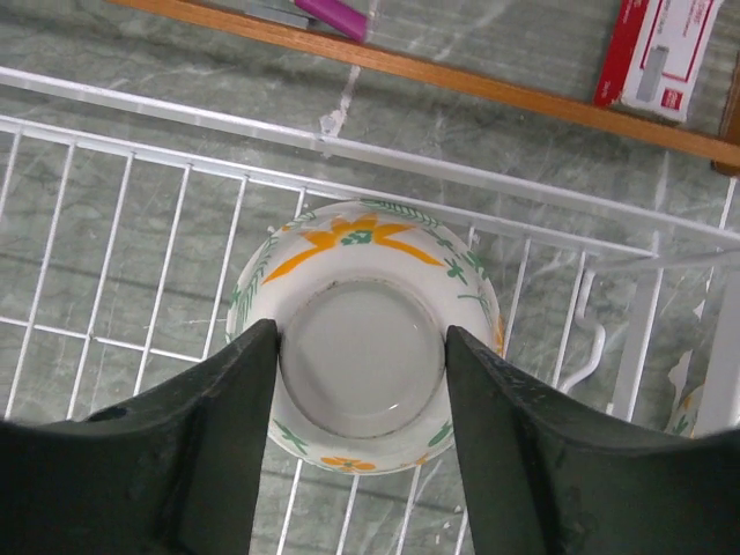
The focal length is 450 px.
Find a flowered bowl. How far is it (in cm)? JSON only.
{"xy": [363, 282], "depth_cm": 14.7}
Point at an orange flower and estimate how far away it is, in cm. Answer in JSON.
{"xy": [348, 465], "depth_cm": 15.9}
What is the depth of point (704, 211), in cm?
25.2
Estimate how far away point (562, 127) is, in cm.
25.2
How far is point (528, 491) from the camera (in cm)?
7.0
